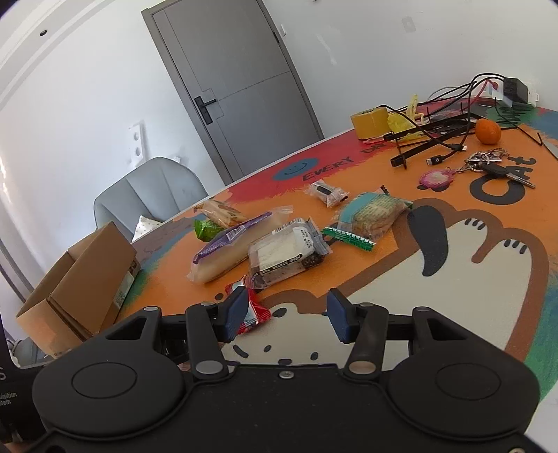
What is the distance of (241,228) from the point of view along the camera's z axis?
28.2 cm

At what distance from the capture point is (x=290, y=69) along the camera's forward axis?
1720 millimetres

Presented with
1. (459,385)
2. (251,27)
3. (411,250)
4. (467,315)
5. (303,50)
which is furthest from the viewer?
(251,27)

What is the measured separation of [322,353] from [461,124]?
0.446 m

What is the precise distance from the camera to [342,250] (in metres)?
0.237

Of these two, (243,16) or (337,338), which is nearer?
(337,338)

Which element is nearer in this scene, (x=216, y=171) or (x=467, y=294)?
(x=467, y=294)

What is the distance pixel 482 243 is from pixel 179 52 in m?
2.081

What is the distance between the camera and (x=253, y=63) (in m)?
1.645

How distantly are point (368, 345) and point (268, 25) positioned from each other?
2.163 metres

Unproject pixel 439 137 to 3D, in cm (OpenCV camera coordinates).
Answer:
(23.4, -14.2, 33.1)

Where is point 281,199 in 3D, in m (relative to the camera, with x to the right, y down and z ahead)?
(-0.007, -0.047, 0.396)

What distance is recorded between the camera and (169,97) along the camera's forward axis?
1602 millimetres

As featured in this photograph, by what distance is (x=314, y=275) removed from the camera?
22.4 centimetres

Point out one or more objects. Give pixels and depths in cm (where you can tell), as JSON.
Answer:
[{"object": "red-and-white packet", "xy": [253, 311]}, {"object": "cardboard box", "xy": [83, 278], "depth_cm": 25.7}]

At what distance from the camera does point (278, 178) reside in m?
0.488

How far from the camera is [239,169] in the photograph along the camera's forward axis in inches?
77.02

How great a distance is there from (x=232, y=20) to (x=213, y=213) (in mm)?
1933
